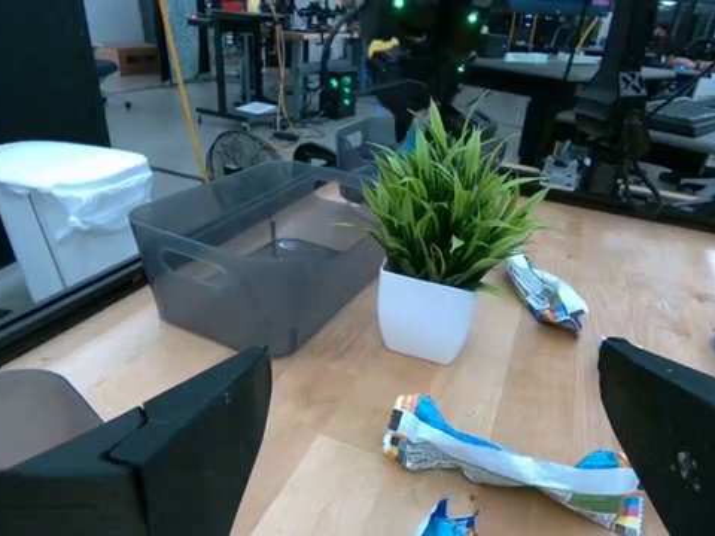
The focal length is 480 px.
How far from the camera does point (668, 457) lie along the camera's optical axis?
8.0 cm

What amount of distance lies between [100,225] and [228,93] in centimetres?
376.8

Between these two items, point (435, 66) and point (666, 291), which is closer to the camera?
point (666, 291)

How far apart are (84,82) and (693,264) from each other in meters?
2.313

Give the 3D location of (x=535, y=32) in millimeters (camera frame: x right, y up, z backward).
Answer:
(464, 614, -1228)

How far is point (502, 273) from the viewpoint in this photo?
1.532 feet

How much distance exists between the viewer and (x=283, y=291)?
0.309 metres

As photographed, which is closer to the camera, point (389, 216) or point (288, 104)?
point (389, 216)

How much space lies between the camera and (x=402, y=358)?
0.345 m

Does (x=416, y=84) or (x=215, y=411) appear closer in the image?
(x=215, y=411)

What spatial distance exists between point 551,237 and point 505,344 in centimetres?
25.0

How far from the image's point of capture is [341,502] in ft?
0.788

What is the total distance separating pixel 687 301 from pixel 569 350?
0.176 m

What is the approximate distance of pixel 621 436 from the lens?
0.094 m

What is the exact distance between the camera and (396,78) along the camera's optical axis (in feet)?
1.652

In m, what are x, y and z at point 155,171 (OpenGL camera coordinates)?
(-1.358, 0.648, -3.345)

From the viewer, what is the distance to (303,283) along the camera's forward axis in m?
0.316
